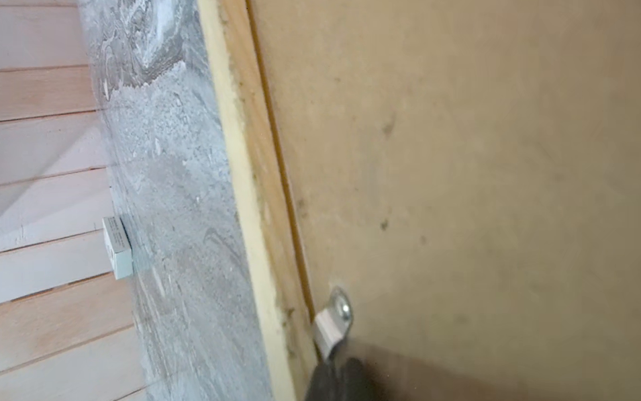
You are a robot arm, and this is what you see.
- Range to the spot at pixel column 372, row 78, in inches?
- It's roughly 2.9 in from the lens.
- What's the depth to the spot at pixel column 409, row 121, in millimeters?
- Roughly 69 mm.
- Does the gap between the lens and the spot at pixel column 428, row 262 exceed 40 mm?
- yes
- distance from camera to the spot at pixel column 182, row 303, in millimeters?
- About 289 mm from the camera.
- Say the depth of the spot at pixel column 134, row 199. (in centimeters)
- The depth is 37.3 cm.
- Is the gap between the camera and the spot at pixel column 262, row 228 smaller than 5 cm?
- no
